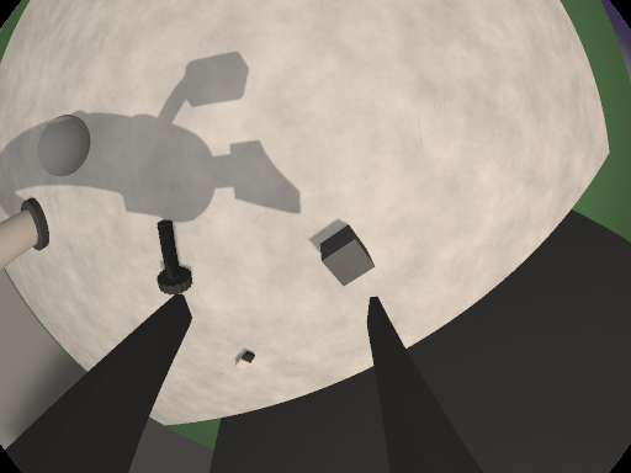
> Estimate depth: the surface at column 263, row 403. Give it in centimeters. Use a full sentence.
From the look of it, the surface at column 263, row 403 is 34.9 centimeters from the camera.
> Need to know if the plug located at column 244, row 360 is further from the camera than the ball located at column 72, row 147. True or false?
True.
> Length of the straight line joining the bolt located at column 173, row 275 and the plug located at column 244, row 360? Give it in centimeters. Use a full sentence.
The plug located at column 244, row 360 lies at a distance from the bolt located at column 173, row 275 of about 15.5 centimeters.
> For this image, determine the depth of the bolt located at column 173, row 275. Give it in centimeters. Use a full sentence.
From the viewpoint of this photo, the bolt located at column 173, row 275 is 20.2 centimeters away.
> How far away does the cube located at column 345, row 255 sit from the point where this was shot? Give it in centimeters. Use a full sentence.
The cube located at column 345, row 255 appears at a camera distance of 18.8 centimeters.
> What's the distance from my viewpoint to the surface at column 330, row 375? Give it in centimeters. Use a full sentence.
The range from the camera to the surface at column 330, row 375 is 30.7 centimeters.
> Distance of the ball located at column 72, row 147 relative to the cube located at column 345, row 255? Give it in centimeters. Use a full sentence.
The segment joining the cube located at column 345, row 255 and the ball located at column 72, row 147 has a length of 28.4 centimeters.
